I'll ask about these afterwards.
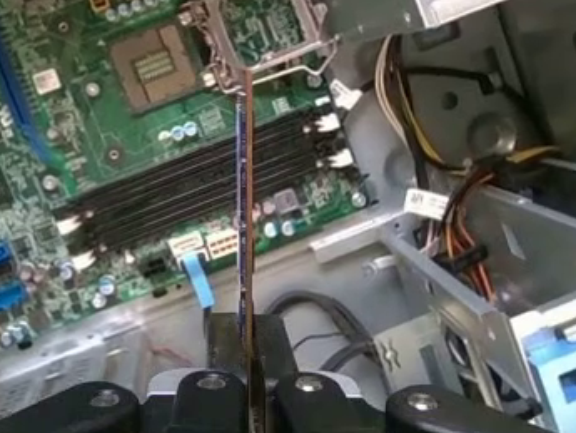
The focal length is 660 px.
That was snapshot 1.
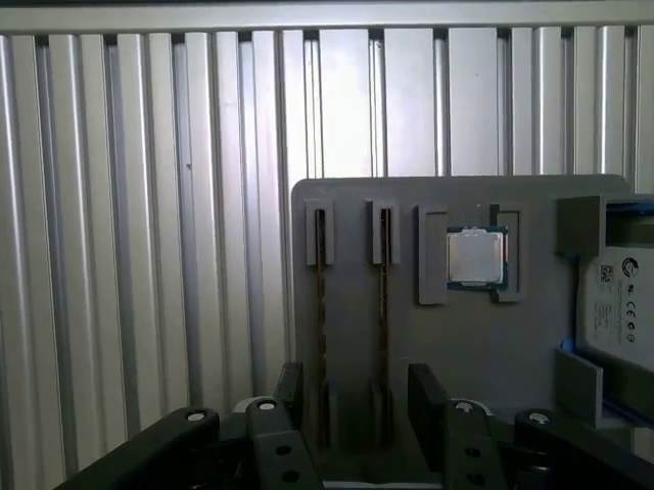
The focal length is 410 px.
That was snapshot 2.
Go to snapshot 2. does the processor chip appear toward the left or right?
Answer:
Right
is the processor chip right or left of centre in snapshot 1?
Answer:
Left
